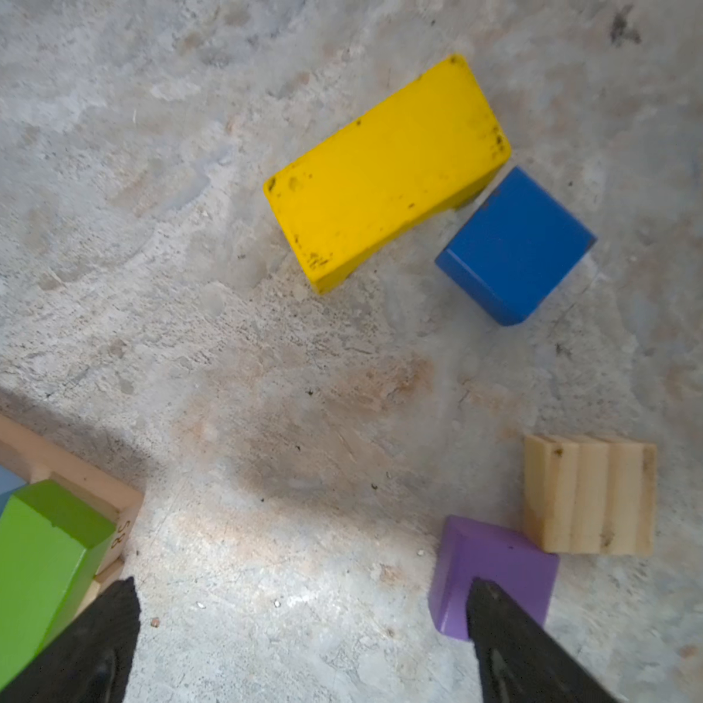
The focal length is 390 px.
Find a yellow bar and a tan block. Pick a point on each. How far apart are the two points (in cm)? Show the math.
Yellow bar: pixel (420, 154), depth ≈ 10.0 cm
Tan block: pixel (587, 477), depth ≈ 11.2 cm
Gap in the image plane ≈ 9.4 cm
Depth gap = 11.2 − 10.0 = 1.2 cm
Total distance = √(gap in the image plane² + depth gap²) = √(9.4² + 1.2²) = 9.5 cm
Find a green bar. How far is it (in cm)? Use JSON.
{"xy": [48, 543], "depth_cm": 11.8}
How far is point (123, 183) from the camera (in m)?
0.140
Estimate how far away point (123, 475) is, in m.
0.144
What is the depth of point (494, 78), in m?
0.123
